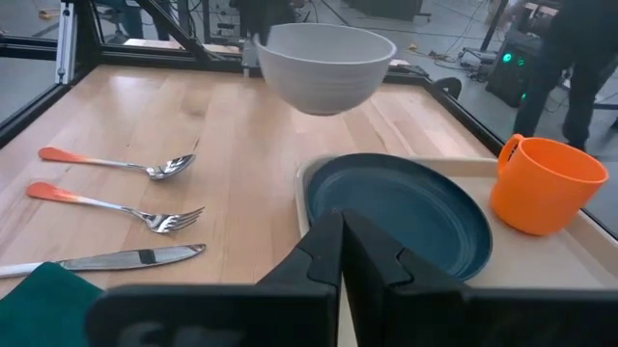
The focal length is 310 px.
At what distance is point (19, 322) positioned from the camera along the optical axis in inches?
8.81

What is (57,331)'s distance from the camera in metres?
0.222

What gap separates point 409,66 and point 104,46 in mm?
697

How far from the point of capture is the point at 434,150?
510 millimetres

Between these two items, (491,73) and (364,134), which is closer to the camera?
(364,134)

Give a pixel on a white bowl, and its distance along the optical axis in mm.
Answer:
[326, 66], 281 mm

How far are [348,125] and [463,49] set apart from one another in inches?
153.20

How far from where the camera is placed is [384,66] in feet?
1.011

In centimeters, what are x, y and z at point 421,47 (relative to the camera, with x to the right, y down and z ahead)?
(140.5, -155.2, 384.5)

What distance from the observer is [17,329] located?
22.0 cm

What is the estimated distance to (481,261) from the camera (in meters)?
0.285

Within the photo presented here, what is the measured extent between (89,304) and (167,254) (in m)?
0.068

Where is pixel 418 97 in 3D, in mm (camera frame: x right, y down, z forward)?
(243, -166, 685)

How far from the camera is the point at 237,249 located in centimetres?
30.7

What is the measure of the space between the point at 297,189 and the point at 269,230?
6.0 centimetres

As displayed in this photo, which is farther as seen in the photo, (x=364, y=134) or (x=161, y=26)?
(x=161, y=26)

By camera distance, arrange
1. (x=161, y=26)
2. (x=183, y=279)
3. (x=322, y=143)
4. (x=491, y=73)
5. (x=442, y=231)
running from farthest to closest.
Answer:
(x=491, y=73) > (x=161, y=26) > (x=322, y=143) > (x=442, y=231) > (x=183, y=279)

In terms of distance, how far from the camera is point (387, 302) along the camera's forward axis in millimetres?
61
